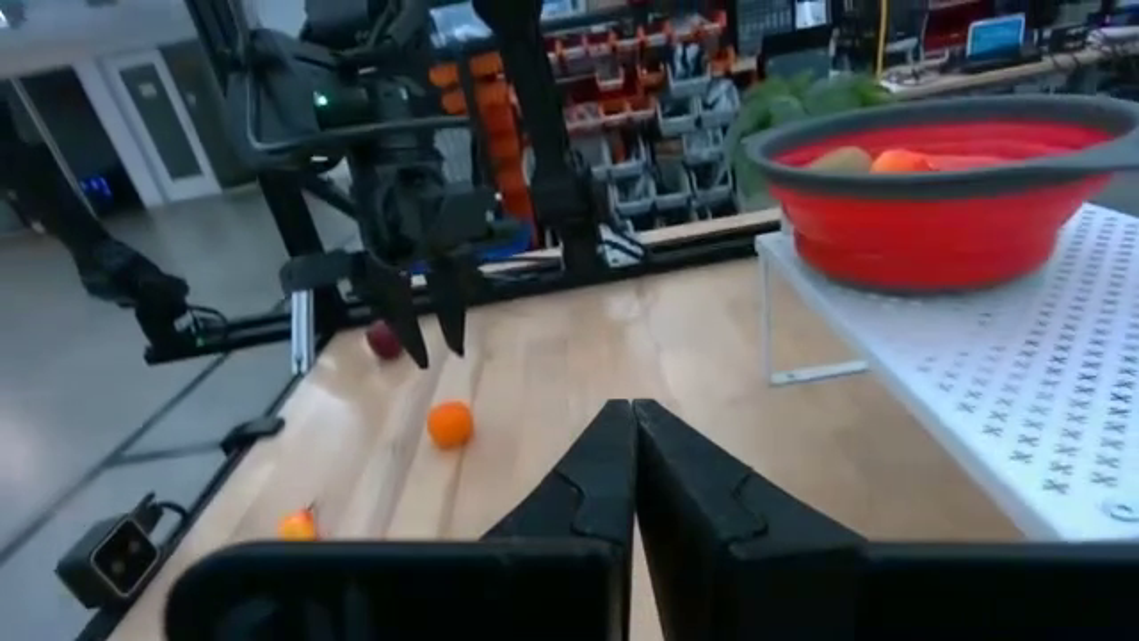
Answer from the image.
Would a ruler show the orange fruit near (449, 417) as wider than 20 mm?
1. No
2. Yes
2
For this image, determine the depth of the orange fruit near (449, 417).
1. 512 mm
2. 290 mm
1
